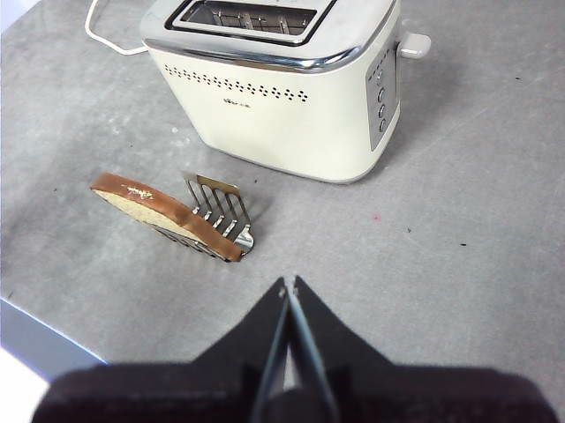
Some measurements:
[request] I'd like the distance from the camera to the point at (x=455, y=343). Give it in inches. Number only.
[reply] 14.1
[request] Does the camera see the point at (x=539, y=293) at a greater distance than the point at (x=244, y=140)? Answer yes or no.
[reply] No.
[request] 8 inches: is the point at (x=172, y=237) farther than that from the camera? Answer yes or no.
[reply] Yes.
[request] Estimate the camera's range to the point at (x=512, y=129). Give it in inches. Number only.
[reply] 18.3
[request] Verify: the point at (x=2, y=273) has smaller depth from the camera than the point at (x=19, y=379). Answer yes or no.
[reply] No.
[request] Quick check: how far is the point at (x=539, y=293) from the point at (x=2, y=273) (inches)? Number only.
[reply] 24.7
[request] how far away is the point at (x=172, y=237) from the point at (x=244, y=140)
Give it in inches. Number only.
[reply] 5.6
